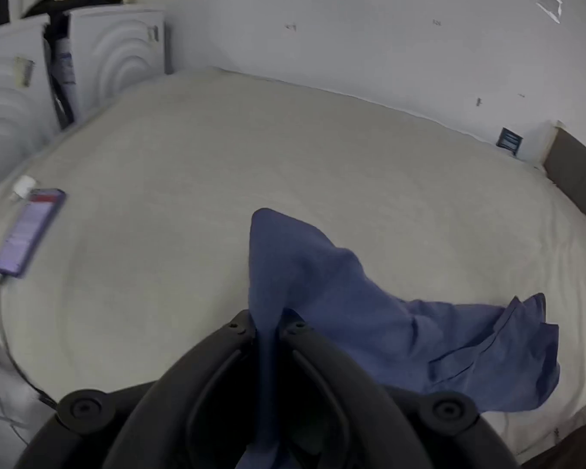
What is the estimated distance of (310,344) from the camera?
0.082 metres

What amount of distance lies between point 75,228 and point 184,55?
1.190 metres

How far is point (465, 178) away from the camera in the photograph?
1.731 feet

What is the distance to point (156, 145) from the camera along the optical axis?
1.299 feet

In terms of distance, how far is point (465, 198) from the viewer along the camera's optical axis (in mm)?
455

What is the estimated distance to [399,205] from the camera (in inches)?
15.32

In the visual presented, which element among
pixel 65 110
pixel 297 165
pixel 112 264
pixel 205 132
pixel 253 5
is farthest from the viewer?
pixel 253 5

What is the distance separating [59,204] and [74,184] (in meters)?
0.050

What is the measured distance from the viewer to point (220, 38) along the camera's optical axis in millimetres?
880

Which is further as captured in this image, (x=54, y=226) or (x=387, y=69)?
(x=387, y=69)

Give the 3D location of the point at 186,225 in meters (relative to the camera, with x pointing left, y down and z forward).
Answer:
(0.133, -0.009, 0.286)

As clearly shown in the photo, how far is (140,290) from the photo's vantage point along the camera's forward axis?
21.9cm

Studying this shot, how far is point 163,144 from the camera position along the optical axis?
0.400 metres

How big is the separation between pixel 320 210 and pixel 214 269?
0.558 feet

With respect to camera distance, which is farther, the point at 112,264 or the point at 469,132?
the point at 469,132

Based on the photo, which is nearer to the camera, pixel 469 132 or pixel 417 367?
pixel 417 367

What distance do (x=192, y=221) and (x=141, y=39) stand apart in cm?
97.8

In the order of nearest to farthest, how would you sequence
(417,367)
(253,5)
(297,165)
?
(417,367), (297,165), (253,5)

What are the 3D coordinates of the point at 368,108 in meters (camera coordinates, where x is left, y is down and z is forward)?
(-0.289, -0.451, 0.796)

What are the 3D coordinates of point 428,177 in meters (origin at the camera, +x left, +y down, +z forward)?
(-0.303, -0.118, 0.483)

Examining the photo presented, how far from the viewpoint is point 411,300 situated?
26.4 cm

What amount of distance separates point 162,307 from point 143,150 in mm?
318

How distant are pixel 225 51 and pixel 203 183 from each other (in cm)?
101.1
